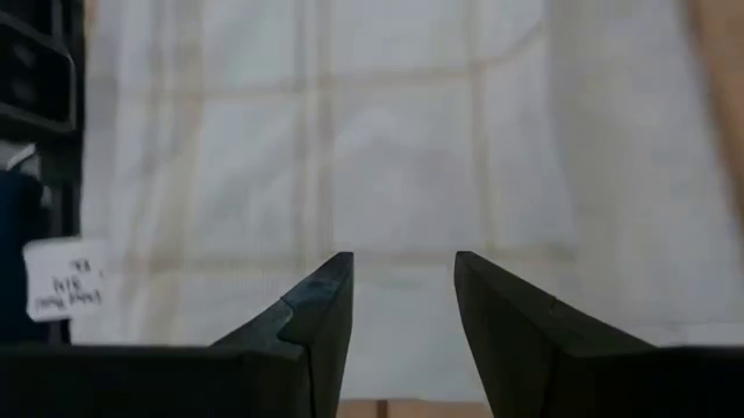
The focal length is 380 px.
Which direction, up or down in its own view, must the hand go to point right at the small white tag at pixel column 64, row 279?

down

Given the gripper's current pointing direction, how far ahead of the fingertips is the small white tag at pixel column 64, row 279? In cm, please. Round it.

6

What's the horizontal offset of the small white tag at pixel column 64, row 279 from the tool tip in this view? In cm, please. Round it.

16 left

